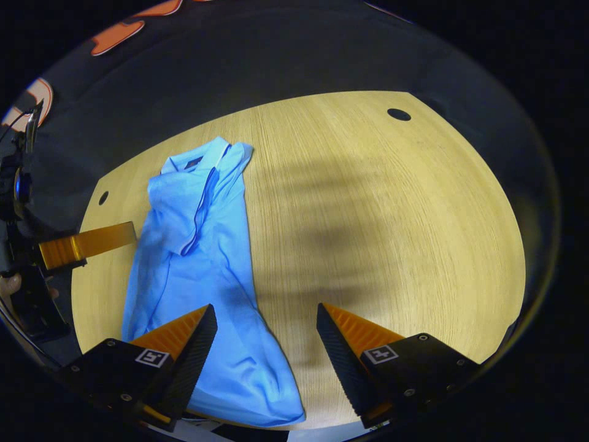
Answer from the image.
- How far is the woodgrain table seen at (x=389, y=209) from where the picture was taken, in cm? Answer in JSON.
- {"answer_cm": 22.7}
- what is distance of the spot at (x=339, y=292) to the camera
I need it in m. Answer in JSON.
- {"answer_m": 0.192}
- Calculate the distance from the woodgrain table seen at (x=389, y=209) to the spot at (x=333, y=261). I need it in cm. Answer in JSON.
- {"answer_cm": 10.4}
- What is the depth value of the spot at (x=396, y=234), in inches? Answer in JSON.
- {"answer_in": 8.3}
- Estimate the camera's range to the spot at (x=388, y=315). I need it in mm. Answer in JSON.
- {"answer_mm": 172}
